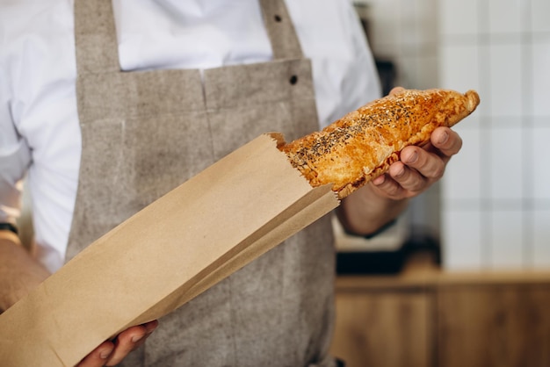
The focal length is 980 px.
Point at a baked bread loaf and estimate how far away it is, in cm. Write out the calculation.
Pixel: (376, 137)
Opposite edges: (300, 170), (474, 91)
Span in pixels = sqrt((474 - 300)^2 + (170 - 91)^2) = 191 px
Actual span: about 21.0 cm
Distance = focal length * actual span / span in pixels = 980 * 21.0 / 191 = 107.7 cm
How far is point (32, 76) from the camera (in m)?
1.158
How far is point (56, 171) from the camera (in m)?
1.181
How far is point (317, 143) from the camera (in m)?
1.073
